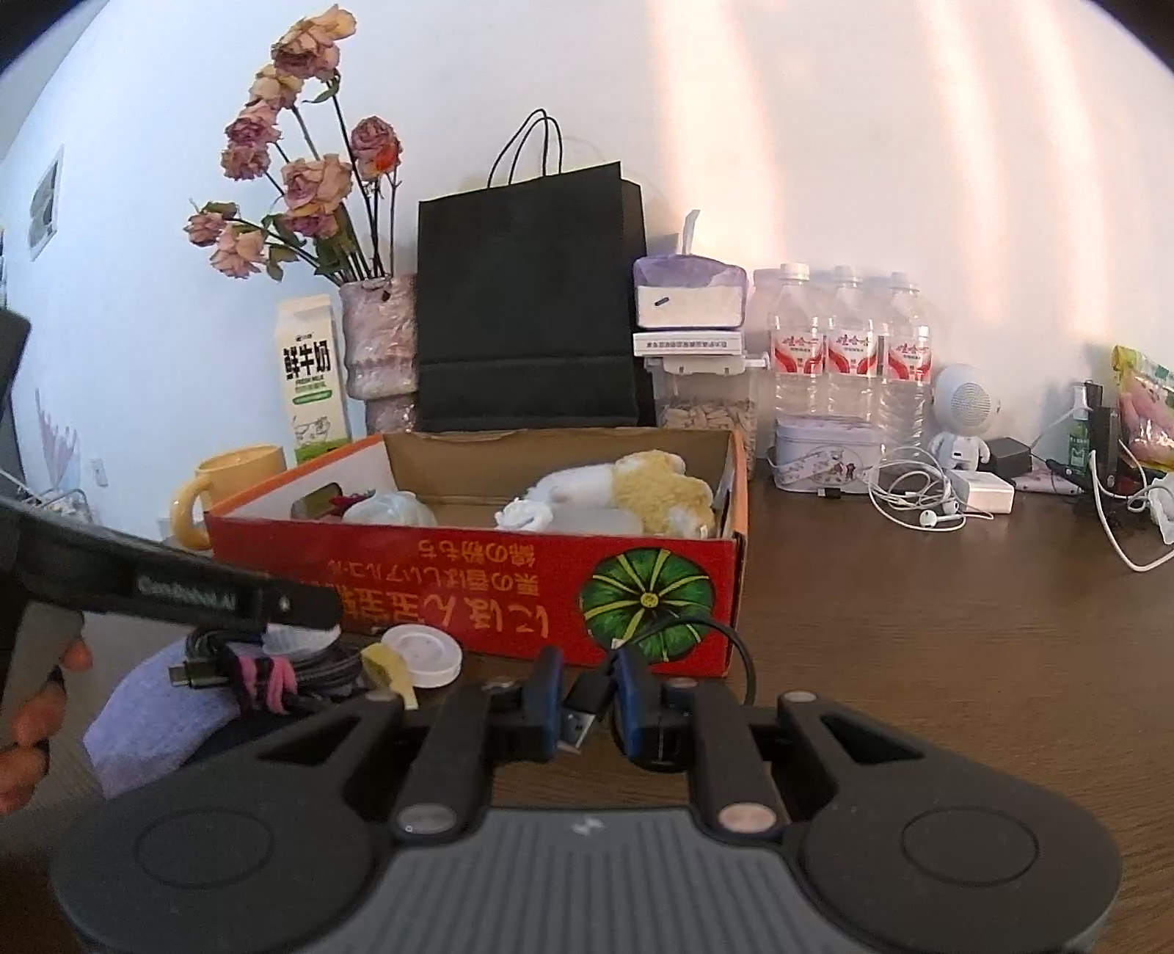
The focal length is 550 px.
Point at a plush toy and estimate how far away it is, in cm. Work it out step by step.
Location: (650, 485)
Endpoints: (533, 487), (712, 496)
Apparent size = √((712 - 533)² + (496 - 487)²) = 179 px
True size ≈ 12.6 cm
Distance from the camera = focal length × true size / apparent size = 550 × 12.6 / 179 = 38.7 cm
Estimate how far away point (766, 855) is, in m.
0.049
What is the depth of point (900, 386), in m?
0.512
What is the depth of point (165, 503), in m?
1.053
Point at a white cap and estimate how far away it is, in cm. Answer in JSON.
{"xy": [434, 657], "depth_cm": 25.1}
